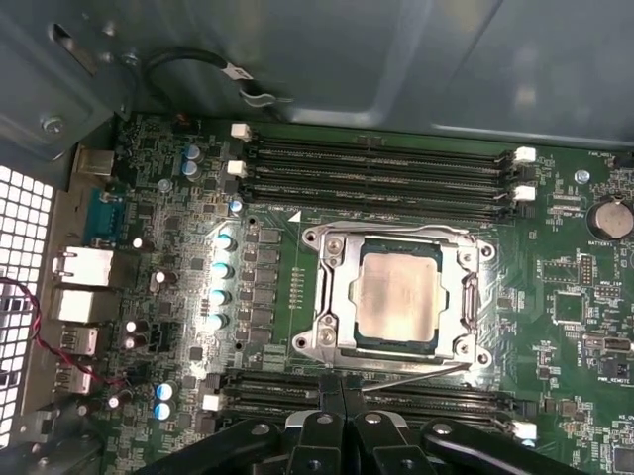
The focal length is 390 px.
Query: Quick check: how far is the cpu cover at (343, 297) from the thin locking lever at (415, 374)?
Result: approximately 0.054 m
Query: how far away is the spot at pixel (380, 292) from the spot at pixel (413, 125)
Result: approximately 0.092 m
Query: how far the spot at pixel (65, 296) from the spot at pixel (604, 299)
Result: approximately 0.269 m
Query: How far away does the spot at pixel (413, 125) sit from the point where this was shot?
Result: approximately 0.212 m
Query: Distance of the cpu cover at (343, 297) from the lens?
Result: approximately 0.200 m
